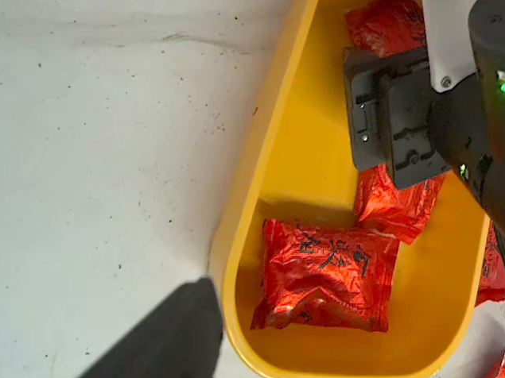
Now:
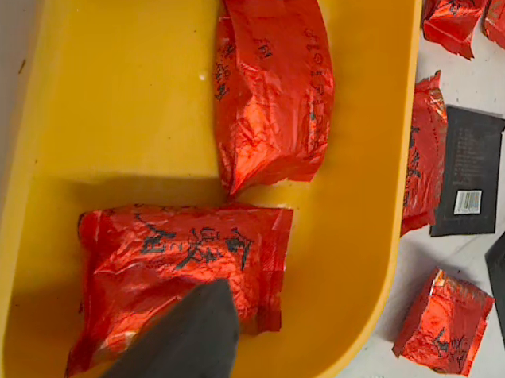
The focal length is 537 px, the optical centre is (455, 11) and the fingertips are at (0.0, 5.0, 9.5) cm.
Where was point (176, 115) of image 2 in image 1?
[337, 163]
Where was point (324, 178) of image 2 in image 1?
[426, 235]
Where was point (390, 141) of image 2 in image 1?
[476, 215]
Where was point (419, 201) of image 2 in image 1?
[498, 277]
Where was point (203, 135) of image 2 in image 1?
[350, 179]
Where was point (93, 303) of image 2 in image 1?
[268, 281]
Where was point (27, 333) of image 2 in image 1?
[240, 293]
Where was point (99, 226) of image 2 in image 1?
[274, 230]
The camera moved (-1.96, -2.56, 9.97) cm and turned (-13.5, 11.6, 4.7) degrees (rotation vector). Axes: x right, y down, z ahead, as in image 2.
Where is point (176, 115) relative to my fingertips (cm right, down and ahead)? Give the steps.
In image 1: (337, 163)
Lens distortion: small, but non-square pixels can throw off triangulation
Depth ≈ 25.0 cm
Right of the camera ≈ -13.0 cm
Down from the camera ≈ 4.5 cm
From the fingertips = (right, down, depth) − fingertips = (-13.0, 4.5, 25.0) − (0.0, 5.0, 9.5) = (-13.0, -0.5, 15.5) cm
Between the fingers? no
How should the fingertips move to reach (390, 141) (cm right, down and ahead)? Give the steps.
In image 1: (476, 215)
Lens distortion: small, but non-square pixels can throw off triangulation
Depth ≈ 28.0 cm
Right of the camera ≈ -3.4 cm
Down from the camera ≈ 6.4 cm
From the fingertips = (right, down, depth) − fingertips = (-3.4, 6.4, 28.0) − (0.0, 5.0, 9.5) = (-3.4, 1.4, 18.5) cm
Between the fingers? no
